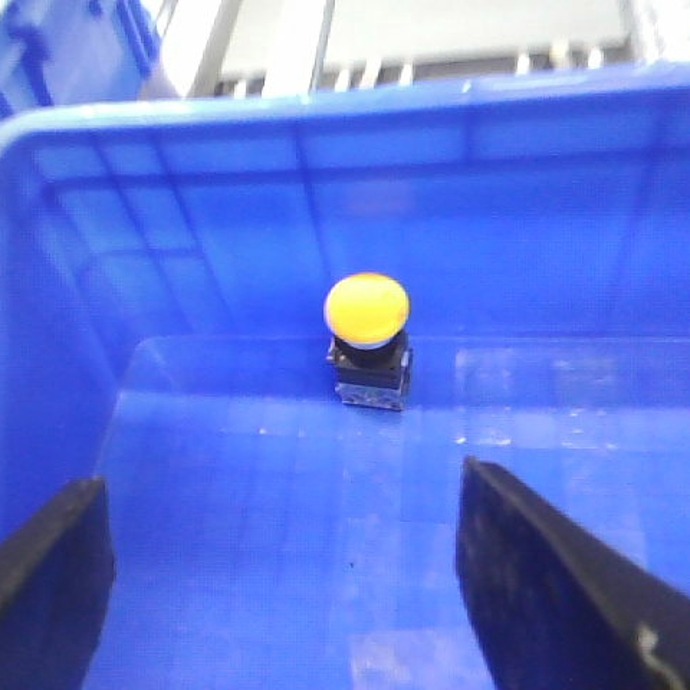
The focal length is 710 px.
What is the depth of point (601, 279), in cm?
34.1
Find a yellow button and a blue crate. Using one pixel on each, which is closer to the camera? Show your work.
Yellow button: at (367, 308), depth ≈ 32.6 cm
Blue crate: at (102, 308), depth ≈ 39.9 cm
Depths: 32.6 < 39.9
Closer to the camera: yellow button
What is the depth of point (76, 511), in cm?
9.9
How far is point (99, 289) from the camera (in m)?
0.394
